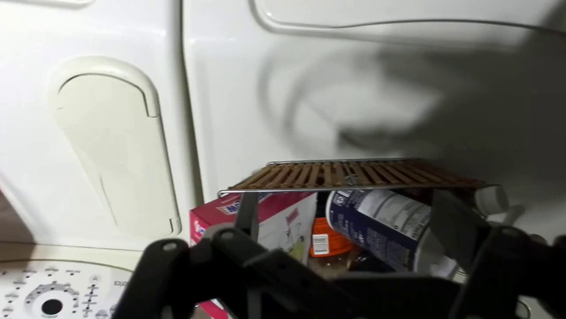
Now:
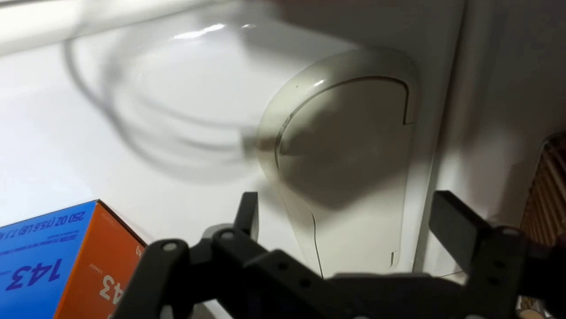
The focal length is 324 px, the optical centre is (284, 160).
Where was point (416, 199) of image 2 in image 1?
[181, 179]
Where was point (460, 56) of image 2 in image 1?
[183, 83]
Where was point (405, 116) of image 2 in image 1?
[147, 111]
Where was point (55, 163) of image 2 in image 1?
out of view
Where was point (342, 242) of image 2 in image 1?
[126, 196]
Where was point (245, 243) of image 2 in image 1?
on the gripper
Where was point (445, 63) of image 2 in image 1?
[172, 84]
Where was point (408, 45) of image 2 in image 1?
[142, 66]
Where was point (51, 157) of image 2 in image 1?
out of view
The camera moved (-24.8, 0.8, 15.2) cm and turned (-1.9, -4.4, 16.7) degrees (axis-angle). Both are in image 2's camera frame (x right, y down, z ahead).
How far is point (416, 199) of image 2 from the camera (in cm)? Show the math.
Same point in image 1: (181, 179)
Lens distortion: small
With the camera's turn undone = (181, 179) rotated by (1.9, 4.4, -16.7) degrees = (216, 193)
Disparity in x = 216 - 416 = -200 px
Pixels from centre = 216 - 284 = -68 px
Depth = (focal length * move right - pixels from centre * move ahead) / disparity = (324 * (-24.8) - (-68) * 15.2) / (-200) = (-8035.2 - (-1033.6)) / (-200) = -7001.6 / (-200) = 35.0 cm
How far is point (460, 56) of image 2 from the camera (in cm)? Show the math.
Same point in image 1: (183, 83)
Lens distortion: small
With the camera's turn undone = (183, 83) rotated by (1.9, 4.4, -16.7) degrees = (190, 102)
Disparity in x = 190 - 460 = -270 px
Pixels from centre = 190 - 284 = -94 px
Depth = (focal length * move right - pixels from centre * move ahead) / disparity = (324 * (-24.8) - (-94) * 15.2) / (-270) = (-8035.2 - (-1428.8)) / (-270) = -6606.4 / (-270) = 24.5 cm
